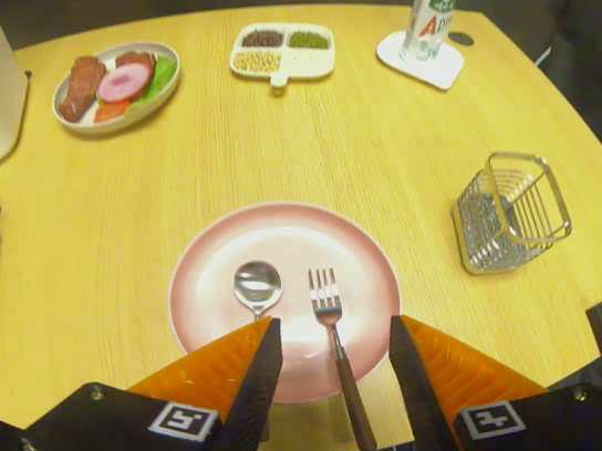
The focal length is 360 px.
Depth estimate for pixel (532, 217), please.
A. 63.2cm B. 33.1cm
B. 33.1cm
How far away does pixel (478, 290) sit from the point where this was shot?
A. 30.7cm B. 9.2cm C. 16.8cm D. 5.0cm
A. 30.7cm
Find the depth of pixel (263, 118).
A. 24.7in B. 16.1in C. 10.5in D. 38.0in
B. 16.1in
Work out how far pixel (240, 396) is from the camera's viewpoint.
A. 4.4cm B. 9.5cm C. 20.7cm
B. 9.5cm
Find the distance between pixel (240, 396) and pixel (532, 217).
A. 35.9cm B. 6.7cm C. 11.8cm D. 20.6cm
A. 35.9cm
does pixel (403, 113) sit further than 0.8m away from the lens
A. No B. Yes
A. No
